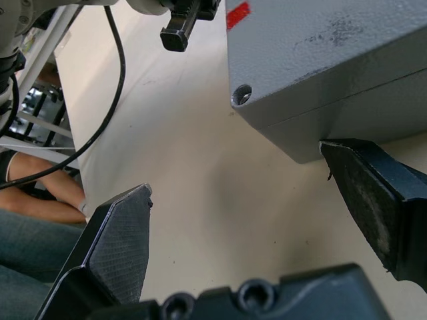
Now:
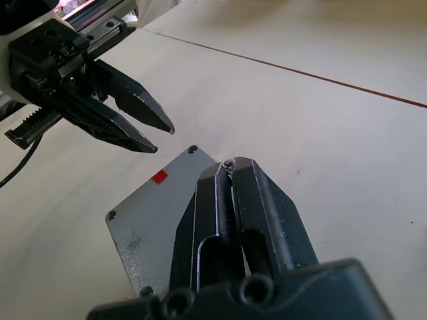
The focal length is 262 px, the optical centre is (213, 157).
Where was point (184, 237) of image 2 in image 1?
on the gripper
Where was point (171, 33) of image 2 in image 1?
out of view
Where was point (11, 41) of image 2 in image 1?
out of view
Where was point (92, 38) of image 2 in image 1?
out of view
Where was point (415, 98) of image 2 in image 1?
out of view
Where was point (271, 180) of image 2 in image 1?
on the gripper
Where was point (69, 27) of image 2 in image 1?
out of view
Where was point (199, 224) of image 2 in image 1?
on the gripper
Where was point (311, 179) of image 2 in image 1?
out of view
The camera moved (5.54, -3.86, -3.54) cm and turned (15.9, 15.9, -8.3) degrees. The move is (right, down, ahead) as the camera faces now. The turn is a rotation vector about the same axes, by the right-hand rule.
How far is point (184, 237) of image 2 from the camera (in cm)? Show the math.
In image 1: it moves with the camera, so can't triangulate
Depth by eye ≈ 6.8 cm
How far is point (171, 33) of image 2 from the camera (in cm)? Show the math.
In image 1: out of view, so can't triangulate
Depth by eye ≈ 44.8 cm
